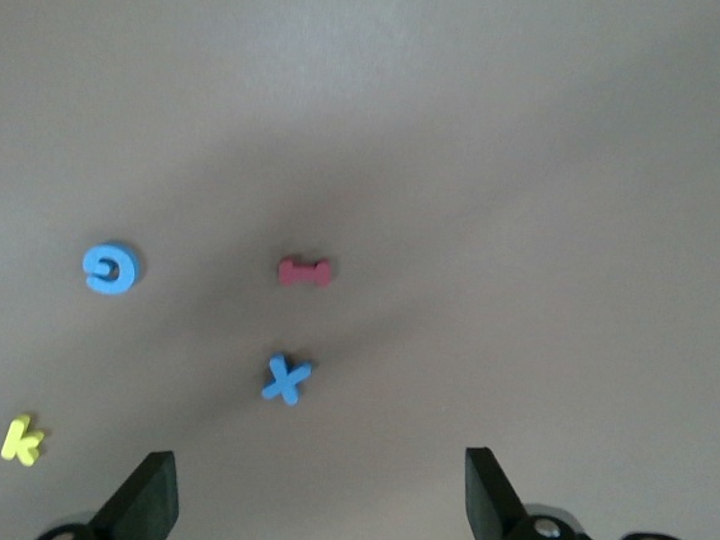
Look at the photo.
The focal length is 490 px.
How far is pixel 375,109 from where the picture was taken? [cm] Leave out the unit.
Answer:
28.9
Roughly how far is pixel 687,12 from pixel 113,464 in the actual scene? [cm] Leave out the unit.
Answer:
47.7
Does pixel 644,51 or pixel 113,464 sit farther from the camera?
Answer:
pixel 113,464
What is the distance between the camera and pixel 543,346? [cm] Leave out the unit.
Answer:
35.2
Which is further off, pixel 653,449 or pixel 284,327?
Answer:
pixel 653,449
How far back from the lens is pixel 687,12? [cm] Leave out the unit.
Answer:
28.7
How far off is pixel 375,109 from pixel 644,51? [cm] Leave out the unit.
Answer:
16.4
